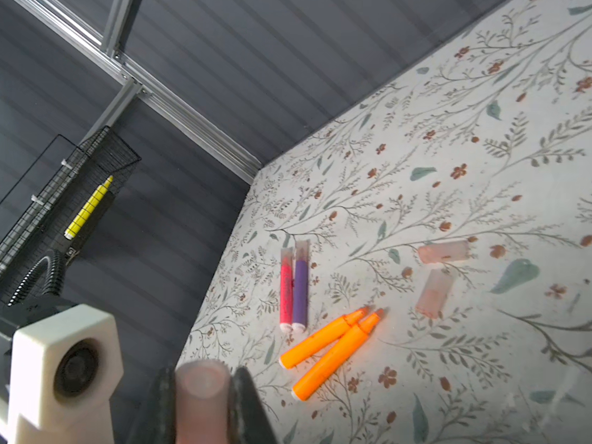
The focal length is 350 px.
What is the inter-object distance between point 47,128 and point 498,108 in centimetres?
74.8

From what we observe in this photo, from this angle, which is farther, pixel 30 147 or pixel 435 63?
pixel 30 147

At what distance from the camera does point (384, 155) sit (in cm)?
51.6

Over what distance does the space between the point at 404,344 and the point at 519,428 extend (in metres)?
0.093

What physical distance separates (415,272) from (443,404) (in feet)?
0.361

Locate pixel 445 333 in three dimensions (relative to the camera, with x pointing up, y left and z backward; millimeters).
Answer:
(-79, -109, -325)

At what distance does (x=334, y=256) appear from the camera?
47.9cm

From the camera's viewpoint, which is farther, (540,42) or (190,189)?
(190,189)

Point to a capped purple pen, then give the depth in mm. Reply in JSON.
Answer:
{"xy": [301, 289], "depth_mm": 478}

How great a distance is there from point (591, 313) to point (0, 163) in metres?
0.803

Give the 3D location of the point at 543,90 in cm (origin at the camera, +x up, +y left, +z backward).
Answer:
(11.6, -21.6, -38.3)

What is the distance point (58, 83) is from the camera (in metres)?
0.662

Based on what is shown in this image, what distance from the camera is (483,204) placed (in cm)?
36.3

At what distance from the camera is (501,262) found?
1.061 feet

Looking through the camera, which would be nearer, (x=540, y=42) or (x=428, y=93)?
(x=540, y=42)

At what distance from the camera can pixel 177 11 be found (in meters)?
0.636

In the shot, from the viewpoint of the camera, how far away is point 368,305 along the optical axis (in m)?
0.396

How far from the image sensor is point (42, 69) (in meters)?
0.645
